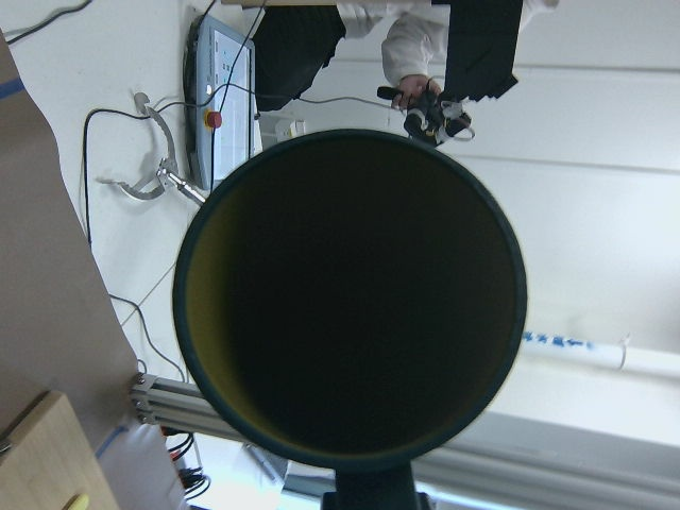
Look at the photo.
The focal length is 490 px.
The z-distance from the camera to the spot at pixel (44, 256) is 461 mm.
The z-distance from the camera to the spot at pixel (439, 400) is 127 mm.
The z-distance from the camera to the spot at pixel (355, 134) is 116 mm.
